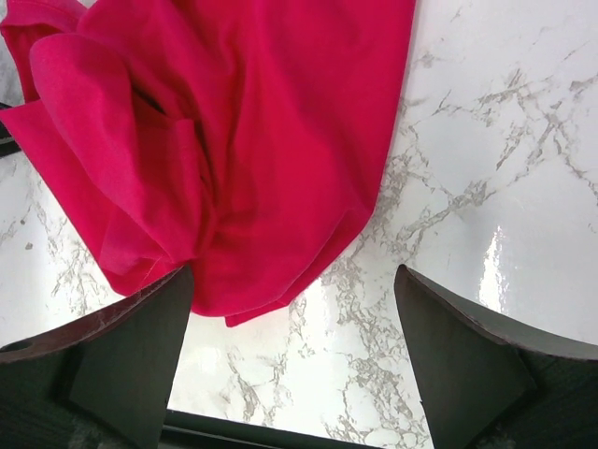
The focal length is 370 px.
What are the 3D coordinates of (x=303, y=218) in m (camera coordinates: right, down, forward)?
(0.004, -0.004, 0.229)

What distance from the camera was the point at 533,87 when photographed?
0.635 ft

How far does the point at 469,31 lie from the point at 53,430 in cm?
24.6

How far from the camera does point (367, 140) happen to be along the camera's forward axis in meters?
0.22

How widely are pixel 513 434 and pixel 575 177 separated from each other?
0.555 ft

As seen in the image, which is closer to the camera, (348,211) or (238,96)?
(348,211)

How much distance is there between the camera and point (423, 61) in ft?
0.70

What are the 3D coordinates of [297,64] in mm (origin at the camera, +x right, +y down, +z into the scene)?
(0, -101, 228)

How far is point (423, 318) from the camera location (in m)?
0.12

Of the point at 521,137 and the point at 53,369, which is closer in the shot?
the point at 53,369

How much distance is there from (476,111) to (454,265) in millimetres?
88

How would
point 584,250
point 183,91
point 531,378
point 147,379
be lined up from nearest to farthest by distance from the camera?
point 531,378 → point 147,379 → point 584,250 → point 183,91

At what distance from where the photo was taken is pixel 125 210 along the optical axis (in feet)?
0.69

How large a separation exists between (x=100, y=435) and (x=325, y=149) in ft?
0.60

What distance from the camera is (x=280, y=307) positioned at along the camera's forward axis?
0.827 ft

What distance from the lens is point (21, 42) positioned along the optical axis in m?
0.25

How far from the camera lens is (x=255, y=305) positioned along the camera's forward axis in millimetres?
230

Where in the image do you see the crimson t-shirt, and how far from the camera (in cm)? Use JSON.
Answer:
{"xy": [234, 140], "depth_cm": 24.8}
